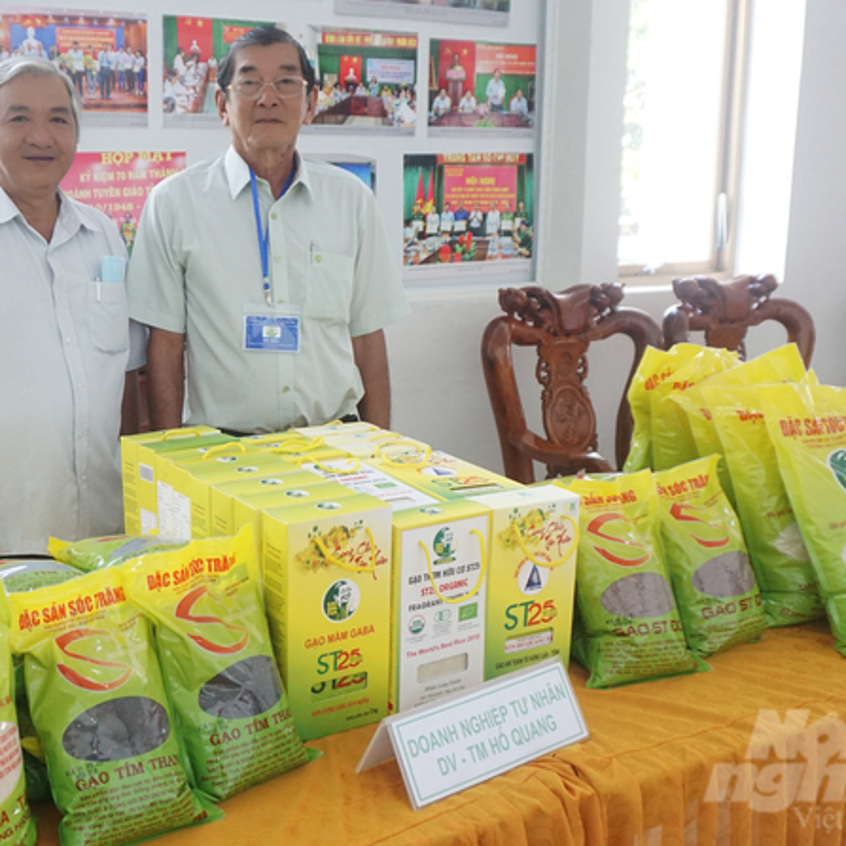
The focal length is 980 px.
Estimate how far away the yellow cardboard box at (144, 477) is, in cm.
147.0
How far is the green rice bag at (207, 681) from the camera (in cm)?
106.1
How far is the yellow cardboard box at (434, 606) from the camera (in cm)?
118.3
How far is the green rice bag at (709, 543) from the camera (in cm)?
144.0
